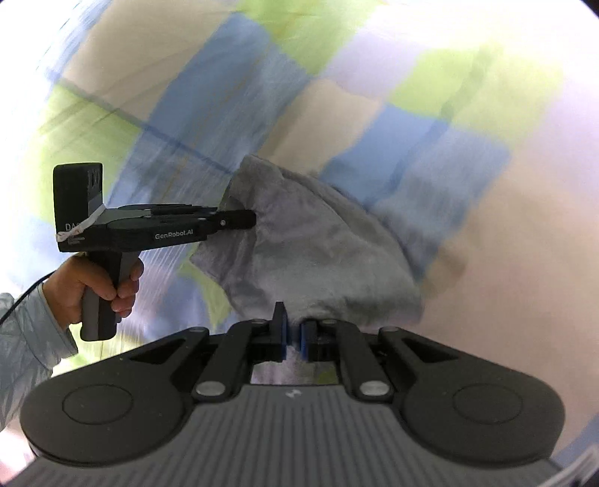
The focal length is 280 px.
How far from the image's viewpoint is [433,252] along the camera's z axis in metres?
0.167

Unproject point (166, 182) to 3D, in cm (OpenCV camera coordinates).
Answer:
(-16.8, -7.8, 33.9)

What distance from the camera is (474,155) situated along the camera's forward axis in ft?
0.527

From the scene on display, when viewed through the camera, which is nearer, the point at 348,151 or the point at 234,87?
the point at 348,151

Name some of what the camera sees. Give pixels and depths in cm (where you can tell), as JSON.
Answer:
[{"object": "pale quilted sleeve", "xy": [23, 337]}, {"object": "bedsheet", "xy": [487, 244], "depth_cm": 14.1}]

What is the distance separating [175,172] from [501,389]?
37.7 centimetres

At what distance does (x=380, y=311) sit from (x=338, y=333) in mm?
63

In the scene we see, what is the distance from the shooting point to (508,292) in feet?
0.399

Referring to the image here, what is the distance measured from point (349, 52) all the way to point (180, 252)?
0.378 meters

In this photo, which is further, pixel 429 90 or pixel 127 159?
pixel 127 159

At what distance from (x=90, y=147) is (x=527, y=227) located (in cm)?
44.5

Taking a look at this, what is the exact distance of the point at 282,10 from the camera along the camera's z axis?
0.286 metres

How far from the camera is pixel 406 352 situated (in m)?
0.069

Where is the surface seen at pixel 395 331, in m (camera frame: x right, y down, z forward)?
(0.034, 0.029, 0.085)

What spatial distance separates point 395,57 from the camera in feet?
0.838

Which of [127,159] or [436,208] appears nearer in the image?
[436,208]

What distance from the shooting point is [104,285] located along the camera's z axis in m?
0.200

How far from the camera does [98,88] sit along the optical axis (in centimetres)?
25.1
